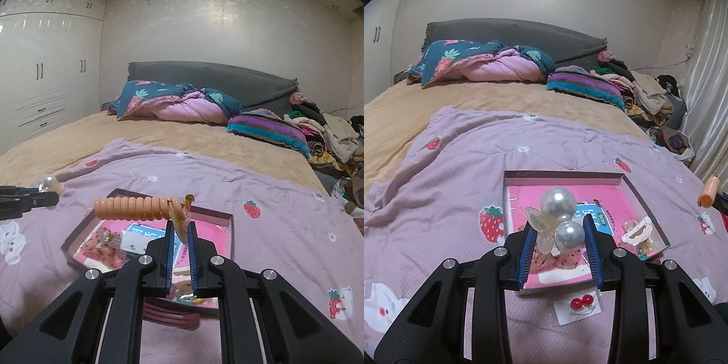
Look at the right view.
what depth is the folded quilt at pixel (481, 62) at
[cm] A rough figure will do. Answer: That's 88 cm.
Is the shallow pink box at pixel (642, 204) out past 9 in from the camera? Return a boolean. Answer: True
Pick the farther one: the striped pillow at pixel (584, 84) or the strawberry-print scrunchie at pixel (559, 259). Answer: The striped pillow lies farther out.
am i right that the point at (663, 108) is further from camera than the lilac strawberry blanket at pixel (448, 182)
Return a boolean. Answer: True
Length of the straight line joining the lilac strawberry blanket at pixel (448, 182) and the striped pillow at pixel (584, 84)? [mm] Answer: approx 1092 mm
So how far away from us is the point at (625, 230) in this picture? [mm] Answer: Approximately 321 mm.
